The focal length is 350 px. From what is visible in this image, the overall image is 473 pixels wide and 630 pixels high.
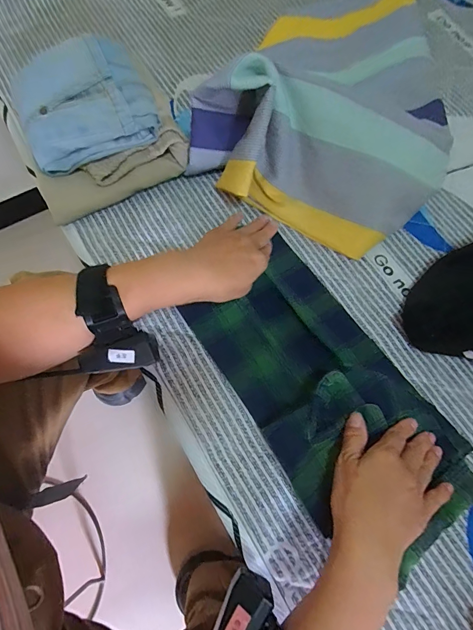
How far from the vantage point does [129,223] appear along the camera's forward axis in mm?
436

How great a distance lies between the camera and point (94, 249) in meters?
0.417

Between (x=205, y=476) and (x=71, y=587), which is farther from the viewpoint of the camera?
(x=71, y=587)

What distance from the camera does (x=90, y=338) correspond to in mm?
322

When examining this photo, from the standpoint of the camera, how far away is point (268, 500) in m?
0.338

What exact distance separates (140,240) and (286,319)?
0.205 m

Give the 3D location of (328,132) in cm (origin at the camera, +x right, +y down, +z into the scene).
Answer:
(10.9, -21.6, 41.4)

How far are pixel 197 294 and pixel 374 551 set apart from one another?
9.65 inches

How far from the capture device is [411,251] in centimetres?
44.6

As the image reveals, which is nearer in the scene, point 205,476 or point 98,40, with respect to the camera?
point 205,476

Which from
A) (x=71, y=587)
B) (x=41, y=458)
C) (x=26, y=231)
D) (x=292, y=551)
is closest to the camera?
(x=292, y=551)

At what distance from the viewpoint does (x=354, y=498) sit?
275mm

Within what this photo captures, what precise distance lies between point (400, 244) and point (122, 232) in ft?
1.153

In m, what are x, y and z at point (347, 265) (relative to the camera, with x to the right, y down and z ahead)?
(0.138, -0.061, 0.435)

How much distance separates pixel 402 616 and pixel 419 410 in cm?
18.2

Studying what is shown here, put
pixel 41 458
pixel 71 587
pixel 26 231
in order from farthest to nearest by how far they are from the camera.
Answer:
pixel 26 231 > pixel 71 587 > pixel 41 458

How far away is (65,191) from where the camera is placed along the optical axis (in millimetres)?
433

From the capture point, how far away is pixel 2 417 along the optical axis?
360mm

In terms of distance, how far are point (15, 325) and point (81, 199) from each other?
20.9 cm

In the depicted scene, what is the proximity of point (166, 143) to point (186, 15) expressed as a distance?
11.46 inches

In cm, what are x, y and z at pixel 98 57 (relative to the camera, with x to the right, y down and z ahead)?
(-16.4, -30.6, 41.4)

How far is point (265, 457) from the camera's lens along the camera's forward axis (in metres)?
0.354

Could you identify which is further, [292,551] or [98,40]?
[98,40]
